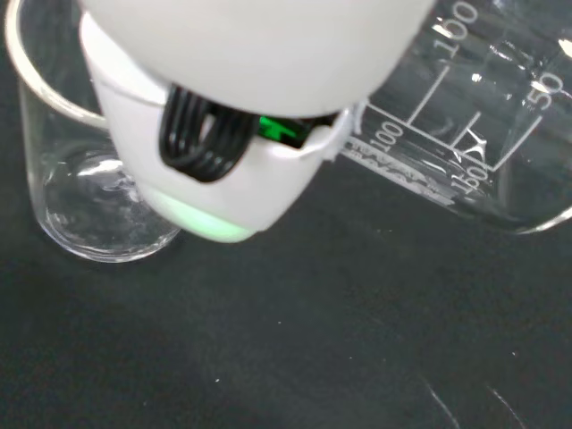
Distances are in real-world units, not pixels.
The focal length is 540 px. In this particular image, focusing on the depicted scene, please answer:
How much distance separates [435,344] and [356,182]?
0.09 m

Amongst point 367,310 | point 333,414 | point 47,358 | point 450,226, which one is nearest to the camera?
point 47,358

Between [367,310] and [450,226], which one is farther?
[450,226]

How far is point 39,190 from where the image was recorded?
0.22 meters

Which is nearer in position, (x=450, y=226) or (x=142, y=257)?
(x=142, y=257)

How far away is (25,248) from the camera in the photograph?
21.2 cm

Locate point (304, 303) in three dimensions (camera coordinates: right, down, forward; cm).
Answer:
(0.7, 3.9, 24.2)

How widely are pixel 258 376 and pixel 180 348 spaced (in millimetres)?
33

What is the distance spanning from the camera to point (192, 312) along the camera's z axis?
22.3cm

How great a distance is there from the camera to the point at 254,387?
0.22m

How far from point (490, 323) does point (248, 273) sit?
125mm

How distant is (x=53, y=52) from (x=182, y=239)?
97 mm

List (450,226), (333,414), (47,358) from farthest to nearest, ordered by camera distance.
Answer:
(450,226) > (333,414) > (47,358)

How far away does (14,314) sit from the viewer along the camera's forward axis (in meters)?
0.20

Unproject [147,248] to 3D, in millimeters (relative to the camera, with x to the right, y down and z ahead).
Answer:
(-59, 14, 228)

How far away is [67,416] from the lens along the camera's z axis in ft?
0.63

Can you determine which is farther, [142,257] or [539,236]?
[539,236]

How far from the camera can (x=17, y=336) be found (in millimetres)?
197

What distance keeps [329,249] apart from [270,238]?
0.03 m

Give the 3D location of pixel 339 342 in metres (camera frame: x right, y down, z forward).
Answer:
(0.022, 0.056, 0.240)

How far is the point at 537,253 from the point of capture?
305 mm

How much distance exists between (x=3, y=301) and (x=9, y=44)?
10.2cm

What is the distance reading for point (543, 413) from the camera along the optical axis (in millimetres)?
261
